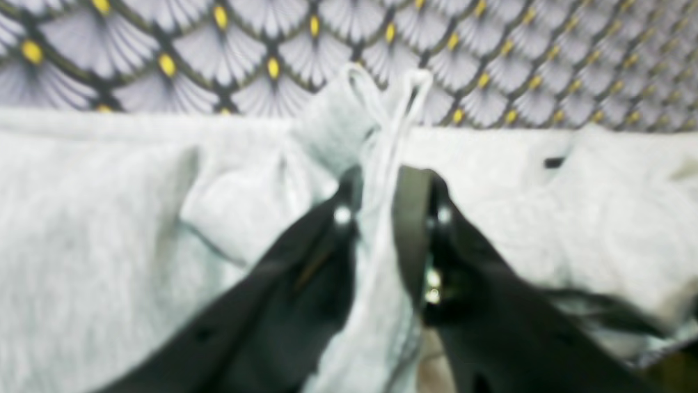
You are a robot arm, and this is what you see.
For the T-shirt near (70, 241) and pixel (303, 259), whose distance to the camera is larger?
the T-shirt near (70, 241)

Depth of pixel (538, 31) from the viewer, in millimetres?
221 mm

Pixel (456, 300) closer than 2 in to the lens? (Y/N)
N

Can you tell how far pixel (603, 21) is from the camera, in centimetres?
24.6 cm

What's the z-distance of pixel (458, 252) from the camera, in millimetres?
82 mm

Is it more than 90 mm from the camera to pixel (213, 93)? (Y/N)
Y

